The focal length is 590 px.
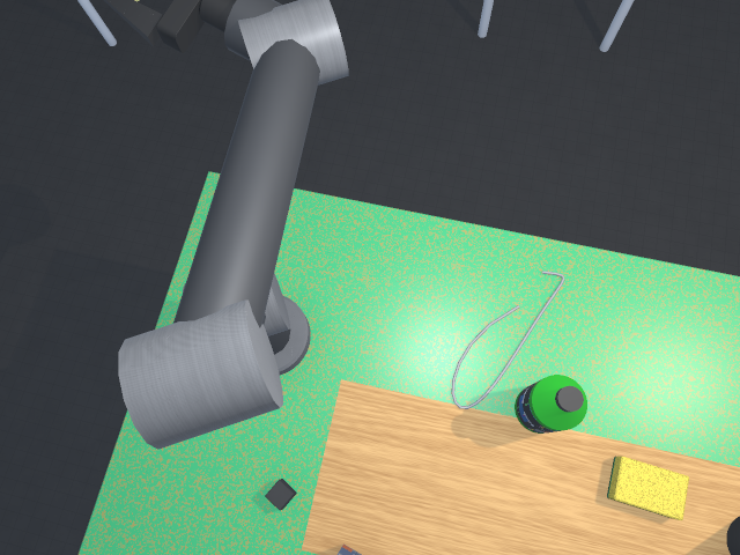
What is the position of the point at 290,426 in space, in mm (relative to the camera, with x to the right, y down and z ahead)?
(-117, 219, 869)

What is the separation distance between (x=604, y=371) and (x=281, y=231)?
1.856ft

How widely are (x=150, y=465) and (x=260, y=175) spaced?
1.753 feet

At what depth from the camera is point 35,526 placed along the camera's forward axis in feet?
4.945

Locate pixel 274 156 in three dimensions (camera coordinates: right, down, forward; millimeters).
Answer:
(-91, -115, 560)

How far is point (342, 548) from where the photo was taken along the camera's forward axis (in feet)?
2.570

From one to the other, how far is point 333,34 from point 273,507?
63.1 centimetres

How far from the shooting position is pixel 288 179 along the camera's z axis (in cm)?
56.8

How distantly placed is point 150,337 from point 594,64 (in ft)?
5.778

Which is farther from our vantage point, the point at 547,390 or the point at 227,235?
the point at 547,390

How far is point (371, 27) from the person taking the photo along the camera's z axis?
1900 millimetres

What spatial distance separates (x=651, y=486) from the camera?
792 millimetres

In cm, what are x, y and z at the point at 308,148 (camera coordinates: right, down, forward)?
(-18.7, -39.1, 178.4)

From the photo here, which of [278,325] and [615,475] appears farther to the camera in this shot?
[615,475]

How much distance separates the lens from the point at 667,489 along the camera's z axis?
790 millimetres

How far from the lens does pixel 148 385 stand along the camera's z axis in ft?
1.434

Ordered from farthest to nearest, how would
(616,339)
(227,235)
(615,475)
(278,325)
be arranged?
(616,339)
(615,475)
(278,325)
(227,235)

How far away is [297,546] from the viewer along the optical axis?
2.695 ft

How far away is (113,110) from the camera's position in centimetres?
185.4

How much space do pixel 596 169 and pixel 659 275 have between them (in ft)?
2.941

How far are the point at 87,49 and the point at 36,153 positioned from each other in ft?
1.286

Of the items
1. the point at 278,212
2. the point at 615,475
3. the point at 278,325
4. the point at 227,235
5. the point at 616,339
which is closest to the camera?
the point at 227,235

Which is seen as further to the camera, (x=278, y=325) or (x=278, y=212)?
(x=278, y=325)
